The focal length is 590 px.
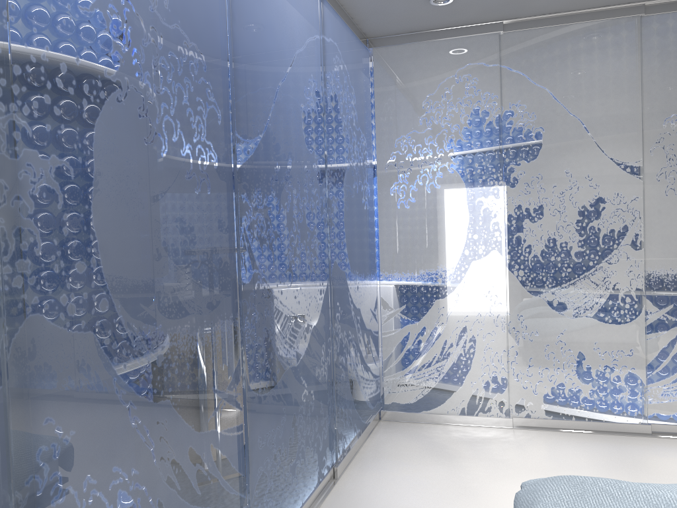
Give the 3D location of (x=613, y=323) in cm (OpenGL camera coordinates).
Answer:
(179, -45, -381)

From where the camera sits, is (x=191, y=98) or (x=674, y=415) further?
(x=674, y=415)

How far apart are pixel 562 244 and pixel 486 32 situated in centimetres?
151

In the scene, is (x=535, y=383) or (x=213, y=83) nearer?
(x=213, y=83)

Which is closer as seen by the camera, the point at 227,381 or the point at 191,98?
the point at 191,98

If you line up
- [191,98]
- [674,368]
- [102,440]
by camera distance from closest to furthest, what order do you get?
[102,440]
[191,98]
[674,368]

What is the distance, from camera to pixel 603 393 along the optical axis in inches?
152

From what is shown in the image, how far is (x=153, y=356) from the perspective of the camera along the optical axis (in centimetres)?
174

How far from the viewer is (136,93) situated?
1689 mm

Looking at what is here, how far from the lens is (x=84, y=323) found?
147 centimetres

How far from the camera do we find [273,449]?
2.50m

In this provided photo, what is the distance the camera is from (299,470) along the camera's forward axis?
9.13ft

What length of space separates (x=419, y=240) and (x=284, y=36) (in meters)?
1.87

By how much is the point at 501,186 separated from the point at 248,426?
8.15ft

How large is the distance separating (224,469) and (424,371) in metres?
2.27

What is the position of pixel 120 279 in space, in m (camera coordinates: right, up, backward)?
(-0.60, -0.07, -1.60)

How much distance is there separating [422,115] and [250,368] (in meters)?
2.45

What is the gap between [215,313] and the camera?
2096mm

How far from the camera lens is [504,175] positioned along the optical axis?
397cm

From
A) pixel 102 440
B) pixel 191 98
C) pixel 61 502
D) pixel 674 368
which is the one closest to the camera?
pixel 61 502

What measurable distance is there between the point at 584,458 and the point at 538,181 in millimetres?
1748

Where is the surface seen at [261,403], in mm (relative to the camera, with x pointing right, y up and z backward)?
(-315, -612, -2395)

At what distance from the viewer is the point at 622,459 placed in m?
3.42
